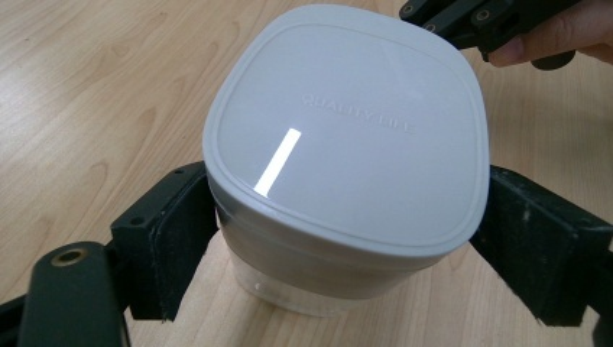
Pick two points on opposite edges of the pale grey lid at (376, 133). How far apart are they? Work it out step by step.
Actual size ≈ 6.9 cm
Edge pixels: (221, 90), (488, 165)
Size in pixels = √((488 - 221)² + (165 - 90)²) = 277 px
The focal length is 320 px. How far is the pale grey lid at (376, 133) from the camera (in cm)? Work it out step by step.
Depth = focal length × actual size / size in pixels = 320 × 6.9 / 277 = 8.0 cm
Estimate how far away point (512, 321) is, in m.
0.17
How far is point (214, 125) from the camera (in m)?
0.07
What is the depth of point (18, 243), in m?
0.17
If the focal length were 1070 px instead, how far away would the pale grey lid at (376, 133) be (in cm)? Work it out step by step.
Depth = focal length × actual size / size in pixels = 1070 × 6.9 / 277 = 26.7 cm
